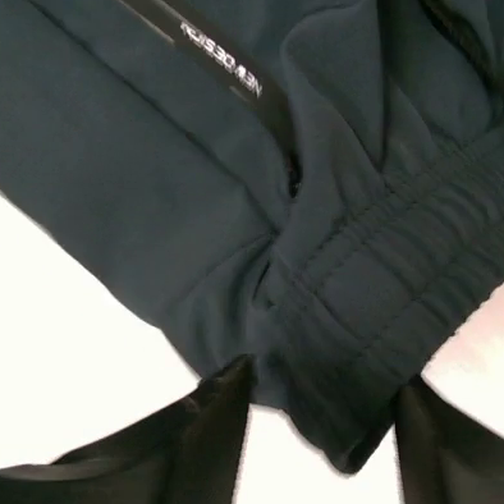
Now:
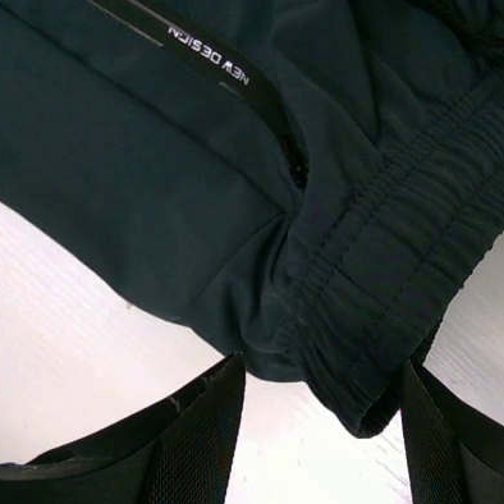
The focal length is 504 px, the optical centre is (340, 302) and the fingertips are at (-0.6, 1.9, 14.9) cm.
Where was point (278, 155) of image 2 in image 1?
[280, 169]
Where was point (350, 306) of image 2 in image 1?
[325, 339]
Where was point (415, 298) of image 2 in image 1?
[399, 339]
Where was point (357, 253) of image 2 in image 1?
[341, 281]
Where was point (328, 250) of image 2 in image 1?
[309, 274]
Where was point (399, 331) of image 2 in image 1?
[377, 375]
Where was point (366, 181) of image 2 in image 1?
[362, 205]
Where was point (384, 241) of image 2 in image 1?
[373, 271]
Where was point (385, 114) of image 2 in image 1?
[393, 141]
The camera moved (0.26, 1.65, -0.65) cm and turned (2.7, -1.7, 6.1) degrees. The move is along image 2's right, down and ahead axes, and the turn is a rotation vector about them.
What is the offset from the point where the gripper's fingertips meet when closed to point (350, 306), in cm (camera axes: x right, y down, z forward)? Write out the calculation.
In image 1: (325, 339)
Lens distortion: small
Without the rotation = (325, 339) rotated by (-2.7, 1.7, -6.1) degrees = (345, 364)
Shift in y = 364 - 306 = 58 px
Pixels from centre = 364 - 302 = 62 px
Depth = (focal length * move down - pixels from centre * move ahead) / shift = (504 * 1.65 - 62 * (-0.65)) / 58 = (831.6 - (-40.3)) / 58 = 871.9 / 58 = 15.0 cm
Right of the camera = (x - centre x) * depth / focal length = (350 - 340) * 15.0 / 504 = 0.3 cm
Down from the camera = (y - centre y) * depth / focal length = (306 - 302) * 15.0 / 504 = 0.1 cm
From the fingertips = (right, down, depth) - fingertips = (0.3, 0.1, 15.0) - (-0.6, 1.9, 14.9) = (0.9, -1.8, 0.1) cm
Is that point where the fingertips would close? maybe
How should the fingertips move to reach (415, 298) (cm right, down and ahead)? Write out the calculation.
In image 1: (399, 339)
Lens distortion: small
Without the rotation = (399, 339) rotated by (-2.7, 1.7, -6.1) degrees = (419, 356)
Shift in y = 356 - 298 = 58 px
Pixels from centre = 356 - 302 = 54 px
Depth = (focal length * move down - pixels from centre * move ahead) / shift = (504 * 1.65 - 54 * (-0.65)) / 58 = (831.6 - (-35.1)) / 58 = 866.7 / 58 = 14.9 cm
Right of the camera = (x - centre x) * depth / focal length = (415 - 340) * 14.9 / 504 = 2.2 cm
Down from the camera = (y - centre y) * depth / focal length = (298 - 302) * 14.9 / 504 = -0.1 cm
From the fingertips = (right, down, depth) - fingertips = (2.2, -0.1, 14.9) - (-0.6, 1.9, 14.9) = (2.8, -2.0, 0.0) cm
Is that point where the fingertips would close? no
